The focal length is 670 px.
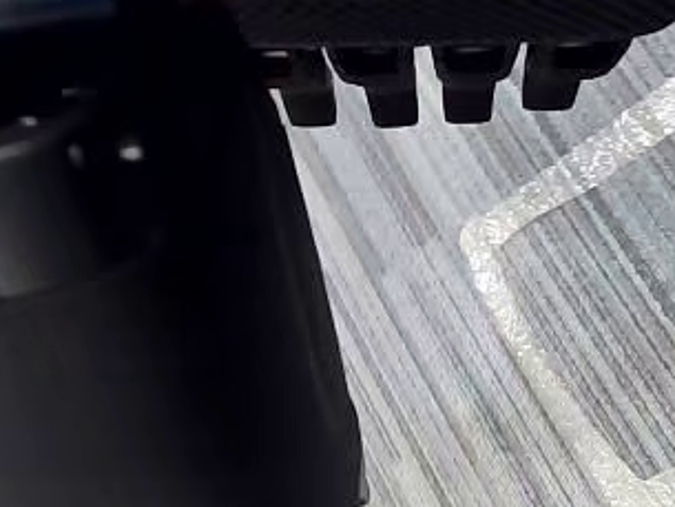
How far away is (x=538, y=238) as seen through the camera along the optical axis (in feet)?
1.991

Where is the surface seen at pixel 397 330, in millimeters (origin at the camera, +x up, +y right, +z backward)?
(-79, 64, -694)

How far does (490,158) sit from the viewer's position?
631 millimetres

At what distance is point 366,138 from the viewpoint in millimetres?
709

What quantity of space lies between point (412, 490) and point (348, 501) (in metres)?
0.667

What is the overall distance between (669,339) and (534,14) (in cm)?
56.4

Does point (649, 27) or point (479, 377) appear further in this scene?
point (479, 377)

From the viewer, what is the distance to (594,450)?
58.9 centimetres

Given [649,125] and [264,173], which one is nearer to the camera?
[264,173]

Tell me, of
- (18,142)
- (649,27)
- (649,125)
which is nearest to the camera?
(18,142)

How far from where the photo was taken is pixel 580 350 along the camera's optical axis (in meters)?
0.590

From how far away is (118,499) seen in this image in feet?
0.170

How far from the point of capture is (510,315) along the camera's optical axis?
626mm

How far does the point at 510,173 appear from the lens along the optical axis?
620mm

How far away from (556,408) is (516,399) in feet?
0.124

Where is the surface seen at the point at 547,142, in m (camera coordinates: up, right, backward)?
(0.103, 0.196, -0.599)

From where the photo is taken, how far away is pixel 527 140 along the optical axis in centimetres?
60.9

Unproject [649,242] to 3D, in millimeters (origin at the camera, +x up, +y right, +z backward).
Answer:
(10, 270, -553)

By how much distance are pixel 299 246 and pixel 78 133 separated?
0.023 m

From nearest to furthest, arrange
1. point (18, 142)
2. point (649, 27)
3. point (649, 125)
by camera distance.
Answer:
point (18, 142) < point (649, 27) < point (649, 125)

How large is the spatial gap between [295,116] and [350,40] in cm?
6.6

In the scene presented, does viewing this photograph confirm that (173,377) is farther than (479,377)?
No
